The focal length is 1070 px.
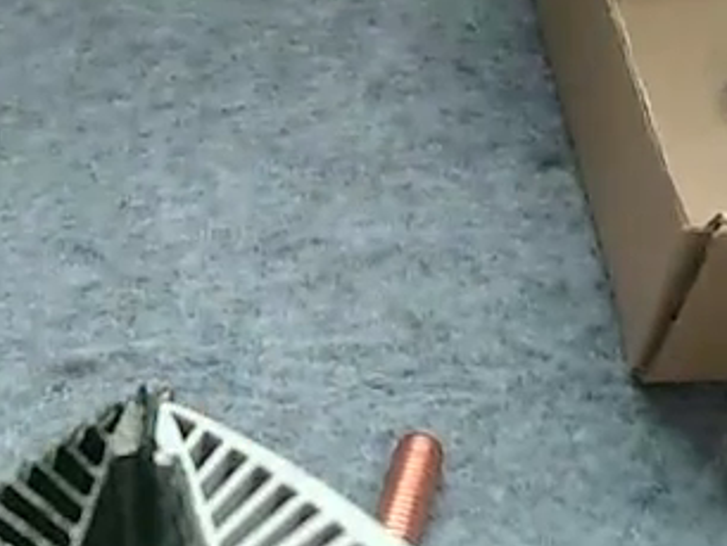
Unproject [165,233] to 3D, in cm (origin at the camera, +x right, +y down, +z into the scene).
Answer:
(-4.9, -1.0, 26.0)

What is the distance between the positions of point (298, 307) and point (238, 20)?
104 millimetres

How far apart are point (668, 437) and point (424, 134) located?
0.098 m

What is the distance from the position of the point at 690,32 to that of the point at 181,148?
0.457 ft

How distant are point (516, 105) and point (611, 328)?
2.80 inches

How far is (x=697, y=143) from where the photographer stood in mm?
276

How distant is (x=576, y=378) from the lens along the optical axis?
0.238m

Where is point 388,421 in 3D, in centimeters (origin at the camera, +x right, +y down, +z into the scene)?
(0.5, 3.1, 23.1)

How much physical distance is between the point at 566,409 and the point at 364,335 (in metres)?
0.045

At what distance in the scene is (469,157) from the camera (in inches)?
10.88

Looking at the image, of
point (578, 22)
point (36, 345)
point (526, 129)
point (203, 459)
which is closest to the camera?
point (203, 459)

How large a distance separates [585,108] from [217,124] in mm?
93

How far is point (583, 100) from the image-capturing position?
26.2cm

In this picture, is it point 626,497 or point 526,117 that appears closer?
point 626,497

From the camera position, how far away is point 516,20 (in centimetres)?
30.8

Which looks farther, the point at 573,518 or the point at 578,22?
the point at 578,22

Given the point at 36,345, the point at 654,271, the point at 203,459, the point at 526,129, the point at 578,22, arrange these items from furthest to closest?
the point at 526,129
the point at 578,22
the point at 36,345
the point at 654,271
the point at 203,459

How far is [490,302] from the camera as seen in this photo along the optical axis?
0.818 ft

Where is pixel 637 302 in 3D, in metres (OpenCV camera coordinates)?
(0.055, 0.006, 0.229)

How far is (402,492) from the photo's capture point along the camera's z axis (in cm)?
21.3

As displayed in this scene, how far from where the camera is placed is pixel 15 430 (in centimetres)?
22.7

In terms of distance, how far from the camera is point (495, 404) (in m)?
0.234

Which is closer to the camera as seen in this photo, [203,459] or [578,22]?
[203,459]
